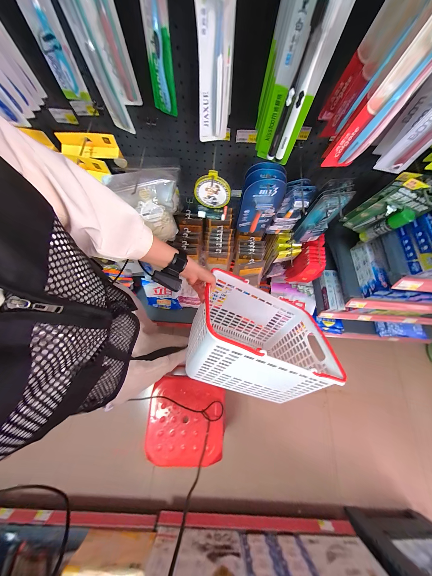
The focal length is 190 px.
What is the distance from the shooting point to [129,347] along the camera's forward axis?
1.383 ft

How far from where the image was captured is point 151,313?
112.9cm

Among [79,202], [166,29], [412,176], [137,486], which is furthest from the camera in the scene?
[137,486]

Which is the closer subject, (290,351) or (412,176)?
(412,176)

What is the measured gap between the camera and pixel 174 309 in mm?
1144

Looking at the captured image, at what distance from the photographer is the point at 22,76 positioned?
1.194 ft

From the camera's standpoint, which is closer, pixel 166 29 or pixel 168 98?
pixel 166 29

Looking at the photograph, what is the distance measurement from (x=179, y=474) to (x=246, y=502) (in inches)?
15.66

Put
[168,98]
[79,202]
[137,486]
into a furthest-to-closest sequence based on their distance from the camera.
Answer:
[137,486] → [168,98] → [79,202]

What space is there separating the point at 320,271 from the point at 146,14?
76.5 cm

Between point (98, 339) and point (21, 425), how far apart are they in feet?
0.35

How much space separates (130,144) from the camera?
561 mm

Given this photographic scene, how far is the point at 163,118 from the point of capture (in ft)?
1.61

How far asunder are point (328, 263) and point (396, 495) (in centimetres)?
148.5

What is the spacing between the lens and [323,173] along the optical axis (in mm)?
593

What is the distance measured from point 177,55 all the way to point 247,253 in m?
0.52

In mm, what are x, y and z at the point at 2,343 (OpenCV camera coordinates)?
(-175, 46, 152)

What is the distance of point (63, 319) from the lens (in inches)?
7.68

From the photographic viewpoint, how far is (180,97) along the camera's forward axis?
0.43 metres

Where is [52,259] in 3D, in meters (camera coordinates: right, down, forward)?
(-0.175, -0.030, 0.198)

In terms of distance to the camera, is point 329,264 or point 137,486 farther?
point 137,486

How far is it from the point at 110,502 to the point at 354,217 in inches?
65.62

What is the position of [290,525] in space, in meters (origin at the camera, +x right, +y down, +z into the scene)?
(0.352, 1.114, 0.872)
